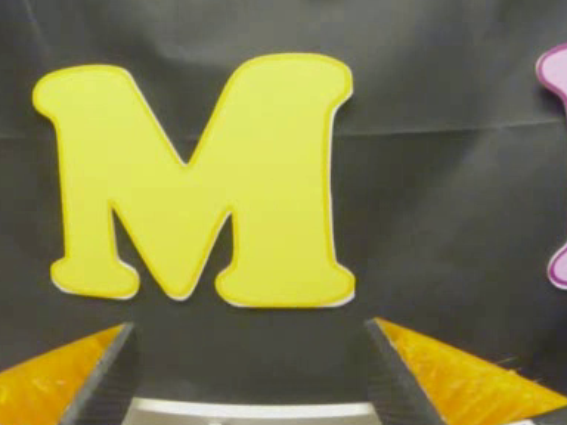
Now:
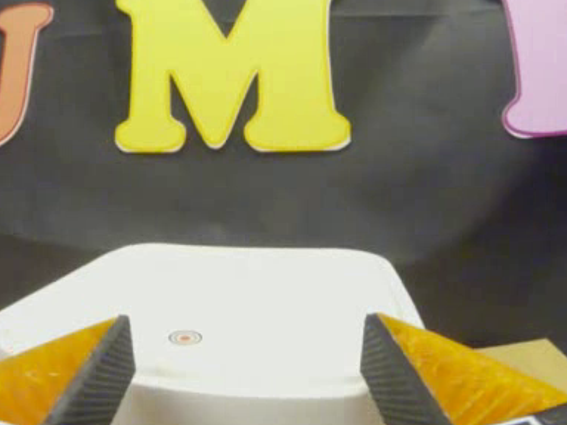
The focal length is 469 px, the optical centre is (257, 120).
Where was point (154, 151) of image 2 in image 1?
[101, 296]
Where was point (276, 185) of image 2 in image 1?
[261, 342]
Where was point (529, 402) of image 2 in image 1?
on the gripper
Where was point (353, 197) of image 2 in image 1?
[356, 358]
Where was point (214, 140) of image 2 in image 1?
[177, 291]
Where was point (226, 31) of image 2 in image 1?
[186, 154]
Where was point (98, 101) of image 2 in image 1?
[26, 227]
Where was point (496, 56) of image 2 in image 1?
[551, 188]
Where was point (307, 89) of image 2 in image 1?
[300, 235]
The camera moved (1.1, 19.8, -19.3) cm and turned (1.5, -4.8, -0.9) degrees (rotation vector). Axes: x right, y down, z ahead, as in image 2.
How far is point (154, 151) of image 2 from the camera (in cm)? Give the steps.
Match in image 1: (101, 296)
Lens distortion: too large to triangulate
Depth by eye ≈ 69.9 cm
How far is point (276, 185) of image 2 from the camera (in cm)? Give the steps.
Match in image 1: (261, 342)
Lens distortion: too large to triangulate
Depth by eye ≈ 66.7 cm
